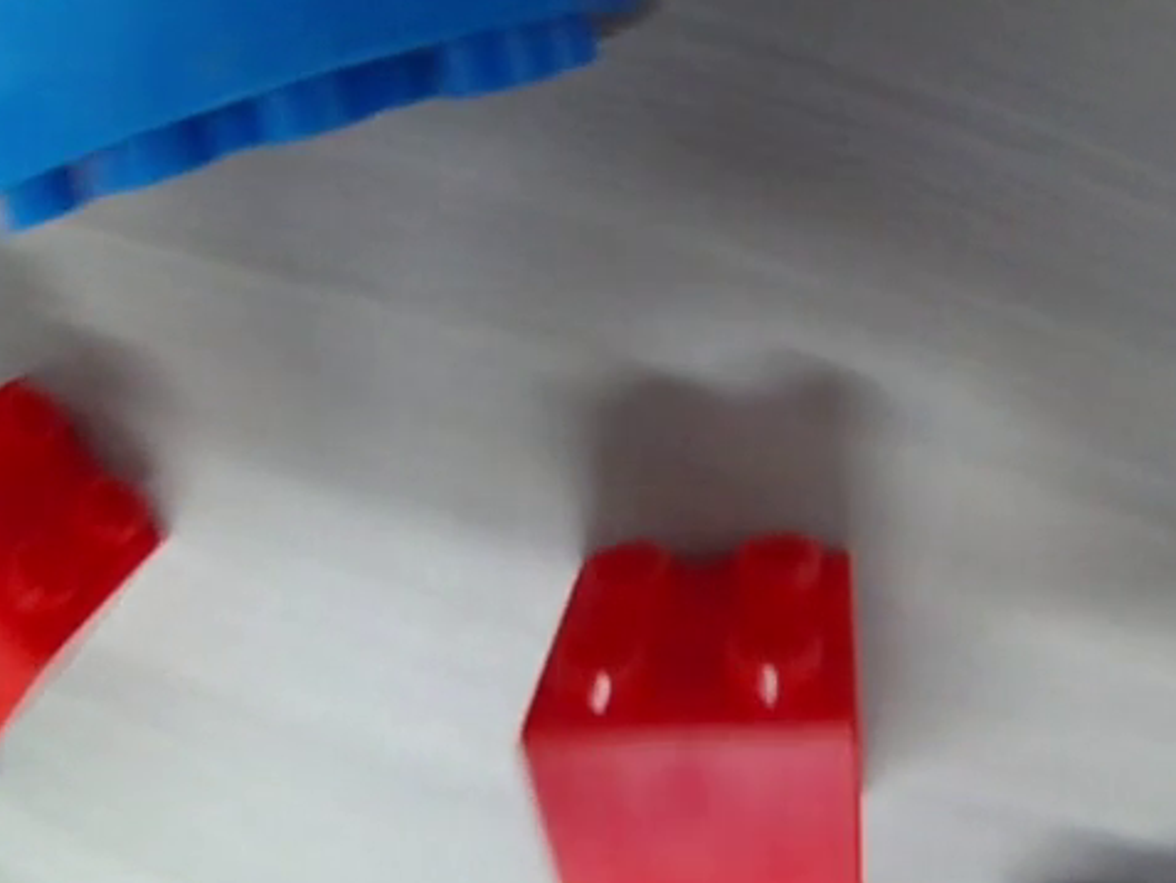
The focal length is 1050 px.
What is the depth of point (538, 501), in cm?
11.6
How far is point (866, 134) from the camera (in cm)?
9.3
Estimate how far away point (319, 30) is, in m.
0.065
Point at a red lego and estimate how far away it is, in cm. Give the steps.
Pixel: (691, 728)
Endpoints: (528, 762), (859, 757)
Apparent span = √((859 - 528)² + (762 - 757)²) = 331 px
Physical span ≈ 3.0 cm
Distance = focal length × physical span / apparent span = 1050 × 3.0 / 331 = 9.5 cm
